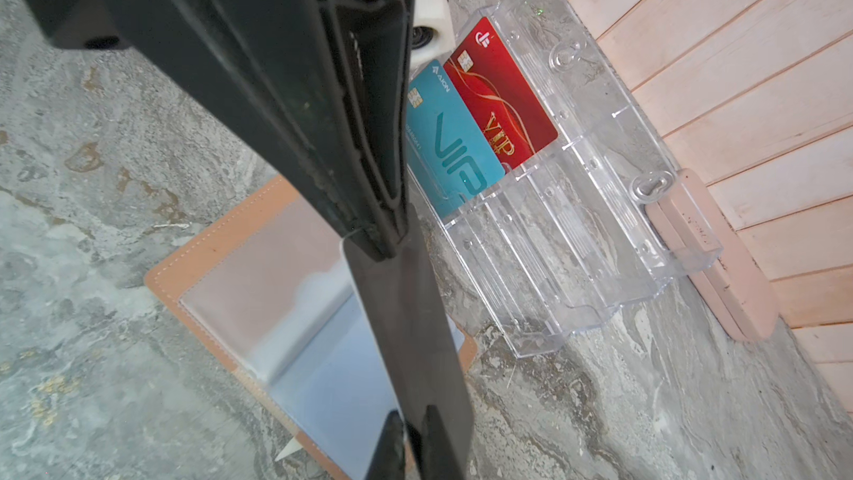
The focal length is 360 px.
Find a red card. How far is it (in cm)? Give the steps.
Position in the image: (484, 72)
Edges: (464, 41), (533, 153)
Size in the image = sqrt((533 - 464)^2 + (153 - 41)^2) = 132 px
Physical size ≈ 8.5 cm
Distance from the camera = focal length * physical size / size in the image = 360 * 8.5 / 132 = 23.2 cm
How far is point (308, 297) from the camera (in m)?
0.202
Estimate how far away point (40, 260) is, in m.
0.160
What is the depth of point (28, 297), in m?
0.154
